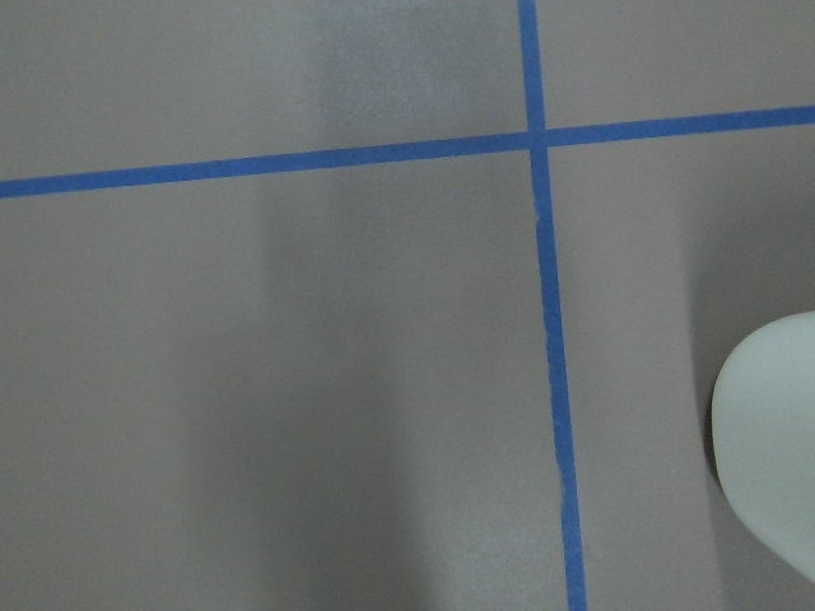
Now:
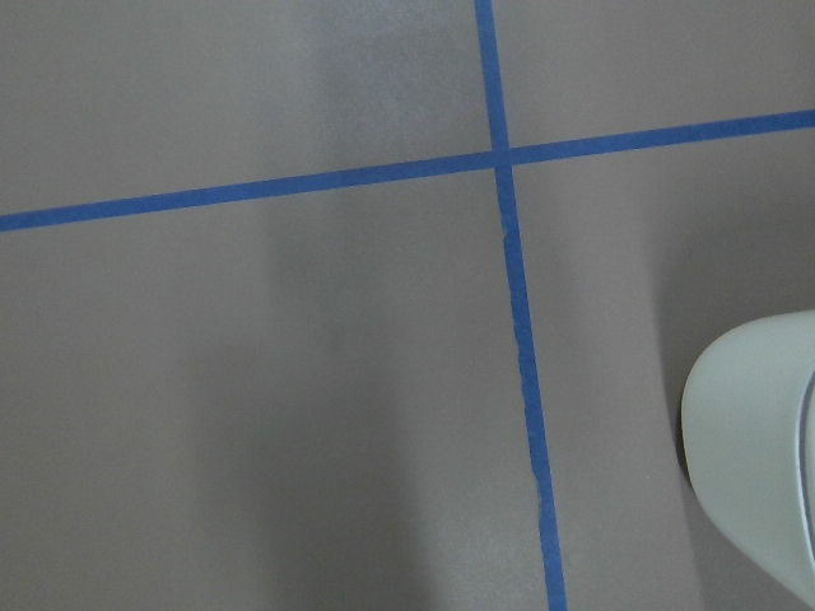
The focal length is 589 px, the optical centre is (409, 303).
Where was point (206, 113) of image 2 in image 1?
[232, 82]
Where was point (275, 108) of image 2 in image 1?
[304, 79]
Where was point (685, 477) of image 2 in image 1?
[712, 470]
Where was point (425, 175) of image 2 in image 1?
[458, 153]
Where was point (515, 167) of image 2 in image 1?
[550, 149]
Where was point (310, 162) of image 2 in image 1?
[338, 136]
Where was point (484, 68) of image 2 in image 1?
[523, 44]
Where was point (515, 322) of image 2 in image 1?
[544, 309]
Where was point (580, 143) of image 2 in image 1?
[618, 126]
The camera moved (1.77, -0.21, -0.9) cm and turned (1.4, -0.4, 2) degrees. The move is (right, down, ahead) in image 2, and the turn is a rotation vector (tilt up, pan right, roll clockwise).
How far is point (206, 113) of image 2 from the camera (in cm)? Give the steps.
In image 1: (232, 82)
Lens distortion: small
Without the rotation = (232, 82) rotated by (-1.4, 0.4, -2) degrees = (231, 105)
Shift in x = 231 - 206 = 25 px
Pixels from centre = 231 - 409 = -178 px
Depth = (focal length * move right - pixels from centre * move ahead) / shift = (589 * 1.77 - (-178) * (-0.9)) / 25 = (1042.53 - 160.2) / 25 = 882.33 / 25 = 35.3 cm
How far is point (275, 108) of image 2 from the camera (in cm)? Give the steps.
In image 1: (304, 79)
Lens distortion: small
Without the rotation = (304, 79) rotated by (-1.4, 0.4, -2) degrees = (302, 99)
Shift in x = 302 - 275 = 27 px
Pixels from centre = 302 - 409 = -107 px
Depth = (focal length * move right - pixels from centre * move ahead) / shift = (589 * 1.77 - (-107) * (-0.9)) / 27 = (1042.53 - 96.3) / 27 = 946.23 / 27 = 35.0 cm
